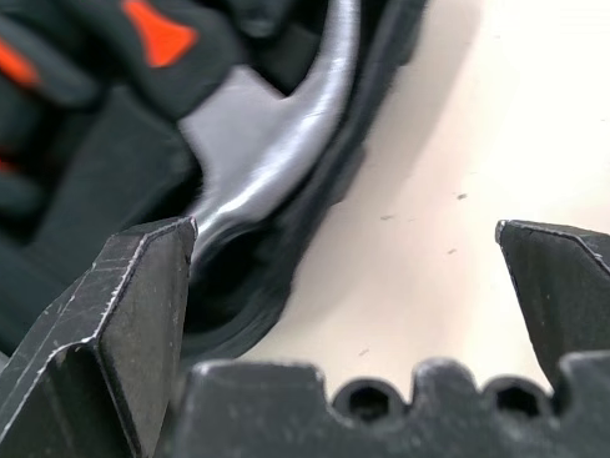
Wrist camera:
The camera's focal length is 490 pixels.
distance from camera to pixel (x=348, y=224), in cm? 14.7
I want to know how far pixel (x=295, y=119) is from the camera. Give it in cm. 13.2
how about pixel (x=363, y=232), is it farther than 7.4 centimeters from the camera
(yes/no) yes
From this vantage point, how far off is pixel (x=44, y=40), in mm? 149
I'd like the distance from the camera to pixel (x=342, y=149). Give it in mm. 126
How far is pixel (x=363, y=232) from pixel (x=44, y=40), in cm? 11.3
